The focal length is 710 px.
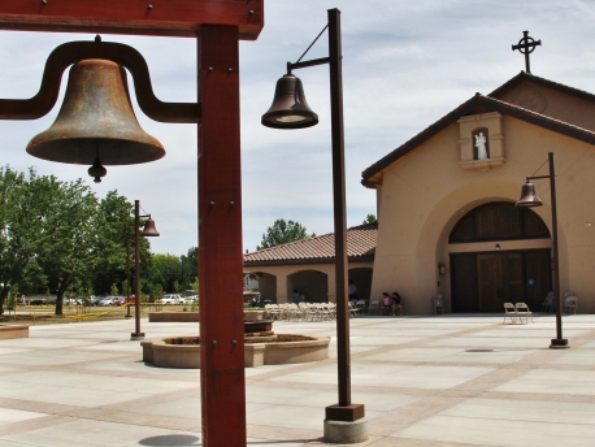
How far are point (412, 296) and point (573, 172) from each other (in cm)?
908

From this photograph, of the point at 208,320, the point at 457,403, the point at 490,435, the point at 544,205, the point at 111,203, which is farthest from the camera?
the point at 111,203

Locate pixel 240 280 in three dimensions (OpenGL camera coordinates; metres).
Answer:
(-0.39, -0.39, -4.89)

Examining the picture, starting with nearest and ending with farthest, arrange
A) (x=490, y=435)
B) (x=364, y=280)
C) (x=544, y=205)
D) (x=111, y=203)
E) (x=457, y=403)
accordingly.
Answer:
(x=490, y=435) → (x=457, y=403) → (x=544, y=205) → (x=364, y=280) → (x=111, y=203)

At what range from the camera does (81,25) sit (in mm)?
5073

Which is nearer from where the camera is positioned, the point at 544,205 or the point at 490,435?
the point at 490,435

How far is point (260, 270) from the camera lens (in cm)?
3939

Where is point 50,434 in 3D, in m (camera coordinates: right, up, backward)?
(-2.85, -2.43, -8.16)

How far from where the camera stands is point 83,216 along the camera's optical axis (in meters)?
47.8

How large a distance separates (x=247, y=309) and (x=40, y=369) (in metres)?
22.7

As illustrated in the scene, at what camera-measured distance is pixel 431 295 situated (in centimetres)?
3363

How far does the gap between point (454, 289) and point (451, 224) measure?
3191mm

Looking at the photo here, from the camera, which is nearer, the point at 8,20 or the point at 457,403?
the point at 8,20

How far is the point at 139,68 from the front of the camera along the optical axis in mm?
5232

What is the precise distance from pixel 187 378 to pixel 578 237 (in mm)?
21879

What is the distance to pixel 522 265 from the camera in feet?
107

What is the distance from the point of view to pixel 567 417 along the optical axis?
27.4 ft

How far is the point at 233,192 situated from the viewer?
4.97 m

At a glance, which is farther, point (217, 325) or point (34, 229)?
point (34, 229)

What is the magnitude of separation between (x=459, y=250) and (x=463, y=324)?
9051 mm

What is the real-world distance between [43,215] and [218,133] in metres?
43.7

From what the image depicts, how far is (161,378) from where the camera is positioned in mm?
12942

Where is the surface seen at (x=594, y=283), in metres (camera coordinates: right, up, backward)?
(12.23, -2.49, -29.38)
